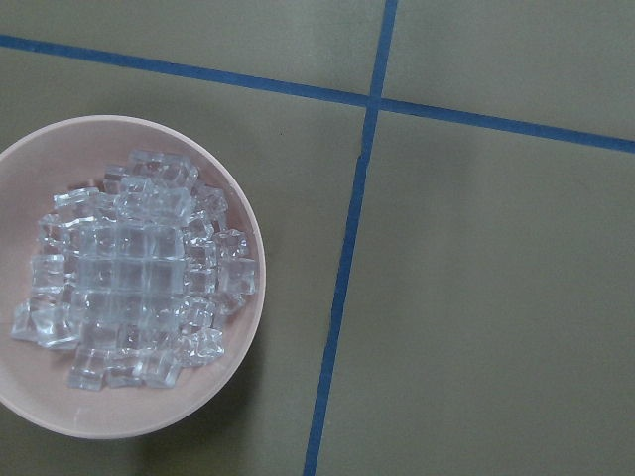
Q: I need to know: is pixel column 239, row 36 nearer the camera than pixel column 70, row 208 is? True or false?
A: False
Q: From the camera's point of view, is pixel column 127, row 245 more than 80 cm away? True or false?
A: False
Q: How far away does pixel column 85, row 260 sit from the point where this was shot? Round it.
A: From where the picture was taken, pixel column 85, row 260 is about 33 cm away.
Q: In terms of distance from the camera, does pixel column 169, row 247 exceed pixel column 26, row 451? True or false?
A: False
